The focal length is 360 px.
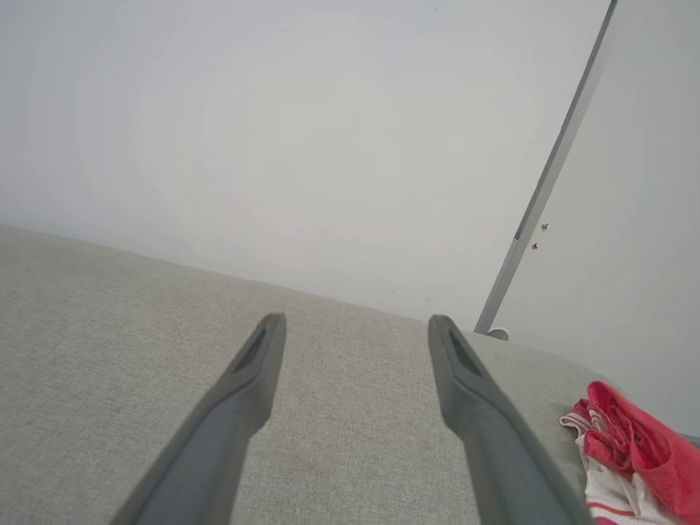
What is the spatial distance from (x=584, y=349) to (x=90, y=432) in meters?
0.839

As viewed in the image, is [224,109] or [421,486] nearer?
[421,486]

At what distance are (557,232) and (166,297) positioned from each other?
648 millimetres

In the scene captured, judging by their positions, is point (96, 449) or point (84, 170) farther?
point (84, 170)

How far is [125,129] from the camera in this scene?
22.59 inches

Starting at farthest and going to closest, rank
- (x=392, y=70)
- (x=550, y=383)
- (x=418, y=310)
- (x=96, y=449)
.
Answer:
(x=418, y=310)
(x=392, y=70)
(x=550, y=383)
(x=96, y=449)

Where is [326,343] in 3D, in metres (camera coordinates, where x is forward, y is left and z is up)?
(0.356, 0.023, -0.080)

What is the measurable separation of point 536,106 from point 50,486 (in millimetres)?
649

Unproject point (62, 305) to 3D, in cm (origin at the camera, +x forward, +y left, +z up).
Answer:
(33.3, 26.9, -4.0)

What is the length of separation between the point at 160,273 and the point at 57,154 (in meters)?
0.371

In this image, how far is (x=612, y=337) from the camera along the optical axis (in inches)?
28.68

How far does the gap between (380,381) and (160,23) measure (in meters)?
0.569

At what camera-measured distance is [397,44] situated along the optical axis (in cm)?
49.0

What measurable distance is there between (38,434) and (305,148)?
1.533 ft

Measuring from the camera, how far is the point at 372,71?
510 millimetres

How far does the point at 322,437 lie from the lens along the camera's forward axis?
0.827 feet

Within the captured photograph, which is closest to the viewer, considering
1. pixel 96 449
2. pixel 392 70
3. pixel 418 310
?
pixel 96 449

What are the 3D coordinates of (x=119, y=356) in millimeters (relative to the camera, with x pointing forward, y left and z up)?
(283, 182, -74)

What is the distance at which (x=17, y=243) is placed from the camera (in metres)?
0.433

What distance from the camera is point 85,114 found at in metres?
0.569

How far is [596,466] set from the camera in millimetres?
281

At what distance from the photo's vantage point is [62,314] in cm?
31.8
